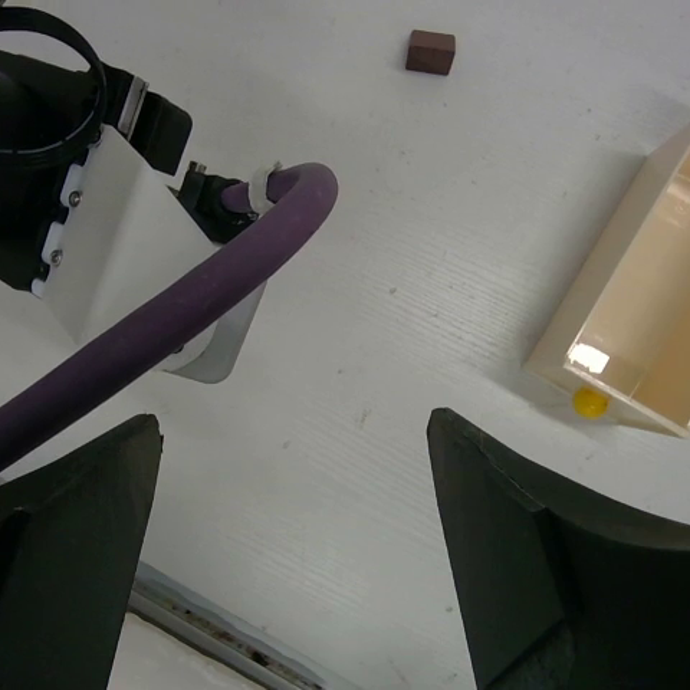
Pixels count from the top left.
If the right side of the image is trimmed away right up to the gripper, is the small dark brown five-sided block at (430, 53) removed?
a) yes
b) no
a) yes
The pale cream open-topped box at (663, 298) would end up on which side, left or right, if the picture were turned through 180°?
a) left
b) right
a) left
